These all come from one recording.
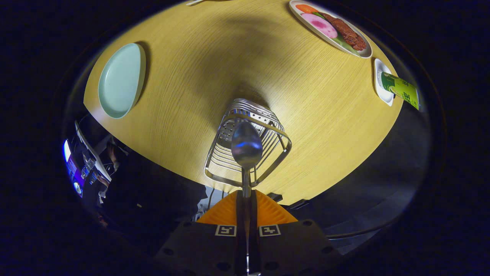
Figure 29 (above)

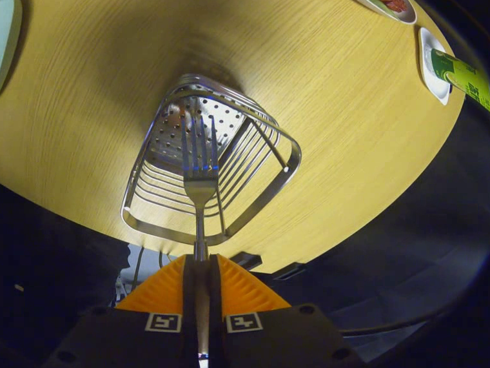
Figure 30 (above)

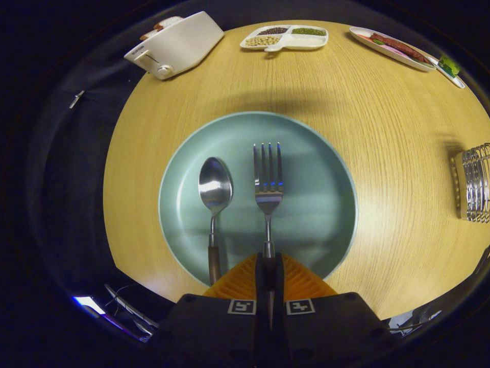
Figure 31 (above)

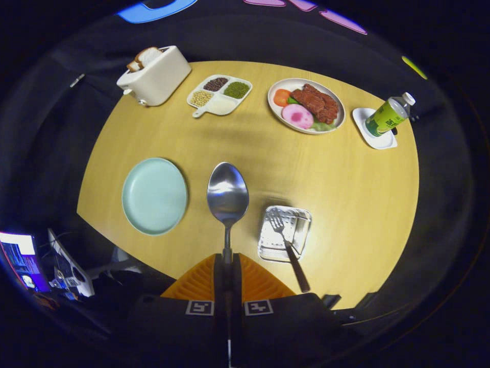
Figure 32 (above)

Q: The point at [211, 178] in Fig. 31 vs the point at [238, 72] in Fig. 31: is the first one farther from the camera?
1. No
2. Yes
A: 1
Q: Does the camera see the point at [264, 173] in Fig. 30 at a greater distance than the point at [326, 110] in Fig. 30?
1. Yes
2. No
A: 1
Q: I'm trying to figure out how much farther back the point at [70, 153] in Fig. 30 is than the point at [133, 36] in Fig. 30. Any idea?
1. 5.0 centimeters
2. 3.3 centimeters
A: 1
